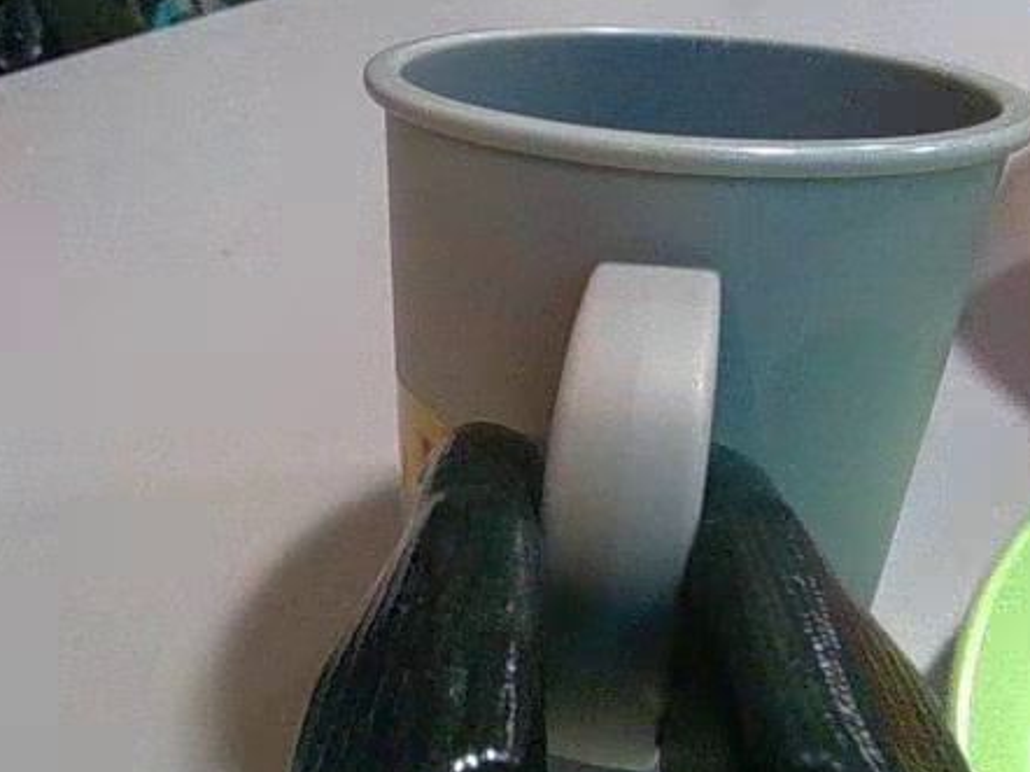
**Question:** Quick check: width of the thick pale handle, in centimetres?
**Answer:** The thick pale handle is roughly 1.2 cm across.

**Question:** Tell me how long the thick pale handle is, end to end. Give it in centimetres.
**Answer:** The actual length of the thick pale handle is close to 4.6 cm.

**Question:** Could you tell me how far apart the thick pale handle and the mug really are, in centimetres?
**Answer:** The vector from the thick pale handle to the mug has a length of 2.8 cm.

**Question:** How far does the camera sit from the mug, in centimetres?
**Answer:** The mug is at a depth of 9.0 cm.

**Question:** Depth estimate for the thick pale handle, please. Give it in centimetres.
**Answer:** Judging by eye, the thick pale handle is 7.1 cm from the camera.

